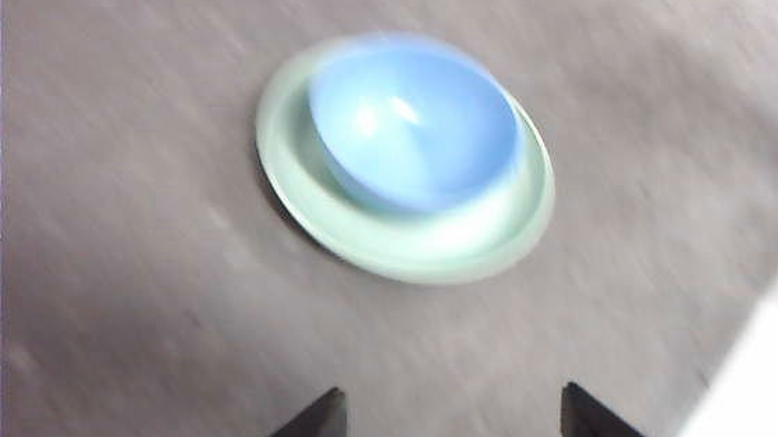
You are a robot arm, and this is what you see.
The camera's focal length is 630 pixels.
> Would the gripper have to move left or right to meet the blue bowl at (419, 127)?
left
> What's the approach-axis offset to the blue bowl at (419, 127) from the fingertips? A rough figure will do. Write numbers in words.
fourteen inches
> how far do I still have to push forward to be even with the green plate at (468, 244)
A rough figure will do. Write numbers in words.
twelve inches
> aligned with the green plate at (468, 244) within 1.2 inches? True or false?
false
